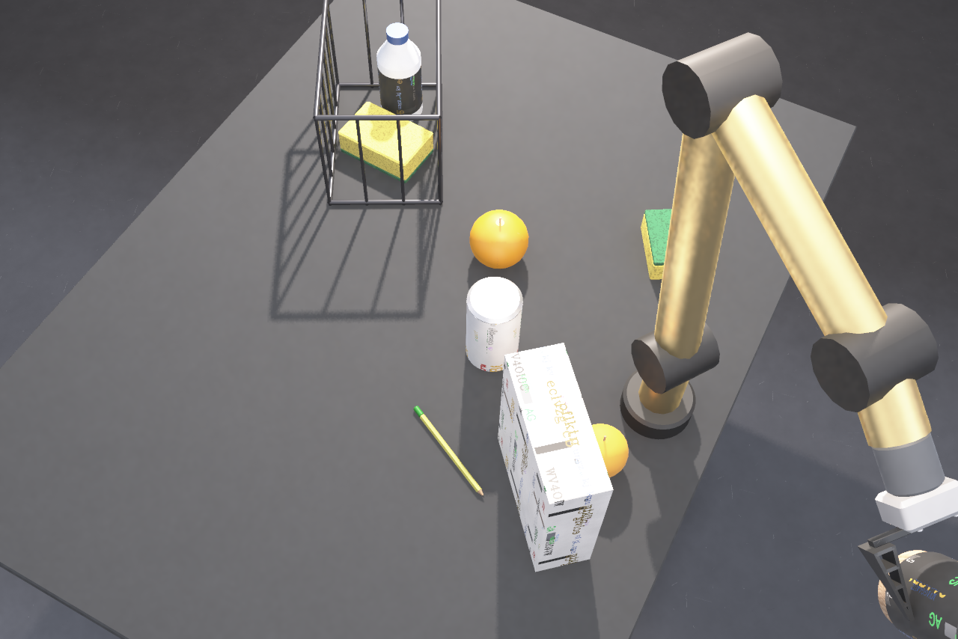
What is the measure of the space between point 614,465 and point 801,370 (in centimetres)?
97.8

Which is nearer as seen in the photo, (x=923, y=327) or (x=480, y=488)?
(x=923, y=327)

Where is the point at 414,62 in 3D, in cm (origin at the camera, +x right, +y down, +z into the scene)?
(-9.0, -35.7, 140.9)

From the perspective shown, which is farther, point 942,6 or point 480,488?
point 942,6

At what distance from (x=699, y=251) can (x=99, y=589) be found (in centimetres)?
74.0

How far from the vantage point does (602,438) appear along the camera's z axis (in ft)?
3.809

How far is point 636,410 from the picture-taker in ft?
3.963

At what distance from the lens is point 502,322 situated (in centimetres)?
117.1

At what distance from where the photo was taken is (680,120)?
858mm

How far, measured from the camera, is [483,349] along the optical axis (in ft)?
4.015

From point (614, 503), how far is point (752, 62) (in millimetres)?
559

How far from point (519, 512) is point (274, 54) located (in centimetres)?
163.3

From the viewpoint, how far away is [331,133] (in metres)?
1.416

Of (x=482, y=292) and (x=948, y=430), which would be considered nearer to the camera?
(x=482, y=292)

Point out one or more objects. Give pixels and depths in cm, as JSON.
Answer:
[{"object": "box", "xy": [551, 457], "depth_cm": 99.1}, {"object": "sponge", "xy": [386, 143], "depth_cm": 141.8}]

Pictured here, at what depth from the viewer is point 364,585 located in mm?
1124

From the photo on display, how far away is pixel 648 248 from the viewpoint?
135.1cm

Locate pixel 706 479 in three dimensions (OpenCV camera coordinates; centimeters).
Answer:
(42.2, 29.7, 187.6)
